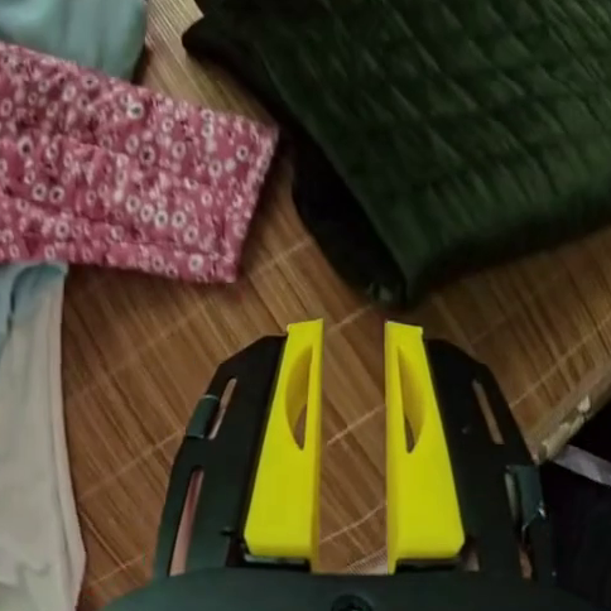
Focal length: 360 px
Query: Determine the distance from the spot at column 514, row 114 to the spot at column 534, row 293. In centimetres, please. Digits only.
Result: 14.6
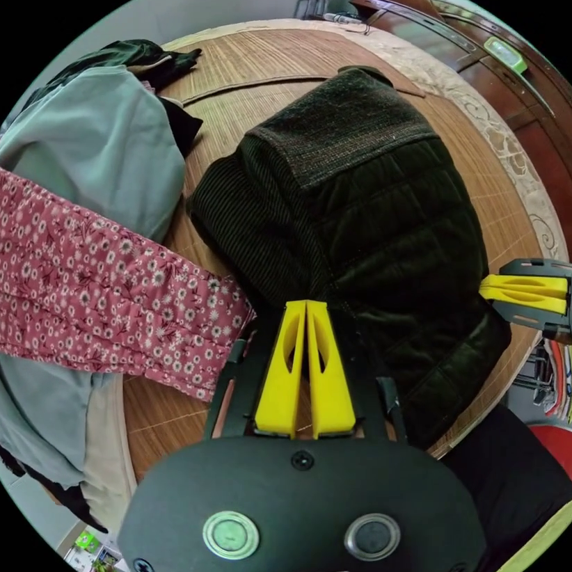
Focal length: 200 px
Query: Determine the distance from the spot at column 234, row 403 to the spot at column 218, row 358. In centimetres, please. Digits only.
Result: 11.6
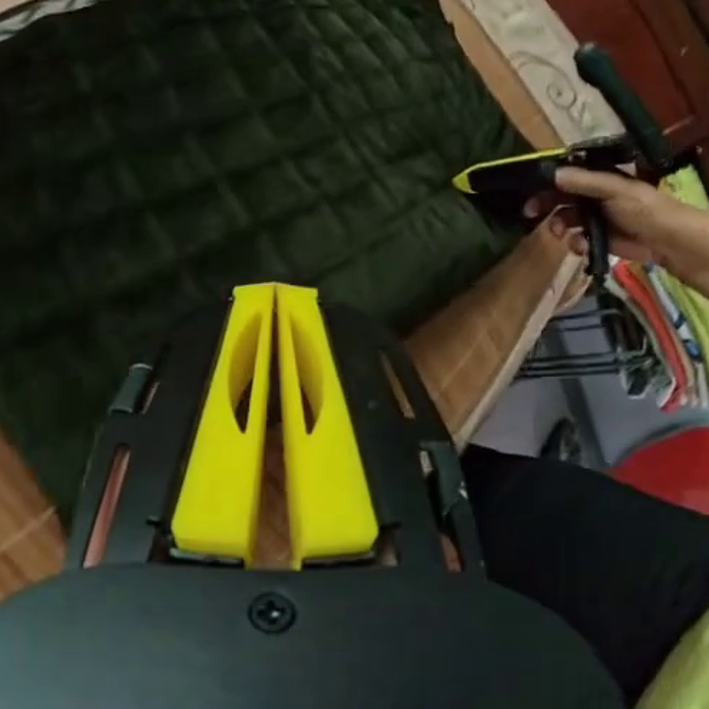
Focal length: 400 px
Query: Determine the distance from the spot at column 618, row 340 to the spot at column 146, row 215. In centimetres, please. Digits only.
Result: 85.5
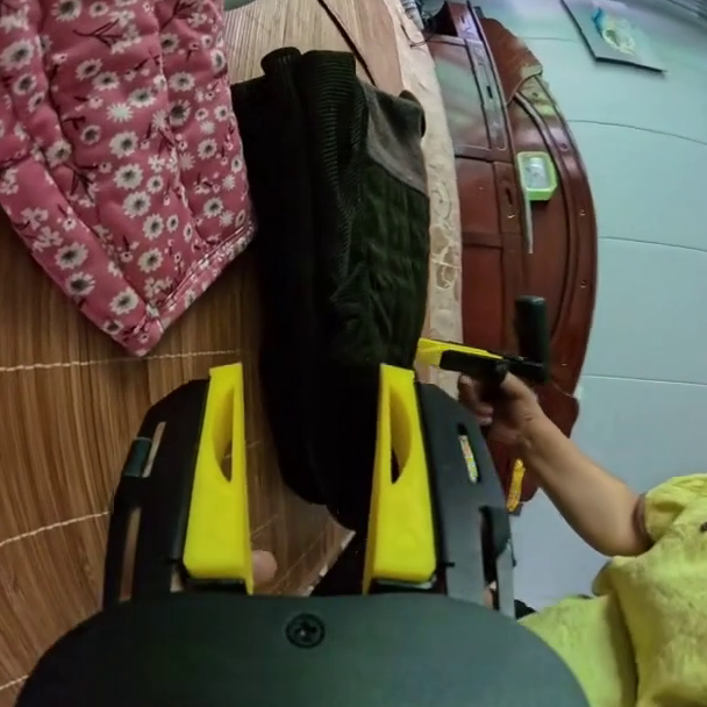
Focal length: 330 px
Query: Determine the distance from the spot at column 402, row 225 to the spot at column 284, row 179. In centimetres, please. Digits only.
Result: 15.1
